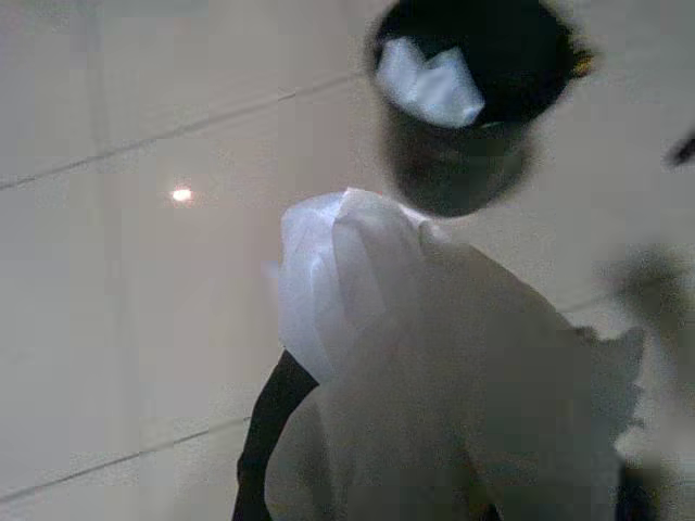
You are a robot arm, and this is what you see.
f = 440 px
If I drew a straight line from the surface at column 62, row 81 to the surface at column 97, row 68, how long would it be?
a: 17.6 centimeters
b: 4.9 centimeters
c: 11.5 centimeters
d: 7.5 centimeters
d
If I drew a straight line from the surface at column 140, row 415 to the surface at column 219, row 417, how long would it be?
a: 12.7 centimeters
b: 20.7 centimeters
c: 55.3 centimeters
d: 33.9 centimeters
a
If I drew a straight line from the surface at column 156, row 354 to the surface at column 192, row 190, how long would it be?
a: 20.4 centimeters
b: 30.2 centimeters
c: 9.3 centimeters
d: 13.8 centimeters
b
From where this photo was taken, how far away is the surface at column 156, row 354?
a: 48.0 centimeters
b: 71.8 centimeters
b
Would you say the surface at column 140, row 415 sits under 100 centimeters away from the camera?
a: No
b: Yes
b
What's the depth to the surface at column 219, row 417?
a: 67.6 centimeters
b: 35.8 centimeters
a
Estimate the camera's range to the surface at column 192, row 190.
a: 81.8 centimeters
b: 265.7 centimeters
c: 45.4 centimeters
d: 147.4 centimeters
a
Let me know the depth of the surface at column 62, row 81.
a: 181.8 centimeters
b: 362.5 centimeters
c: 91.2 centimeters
c
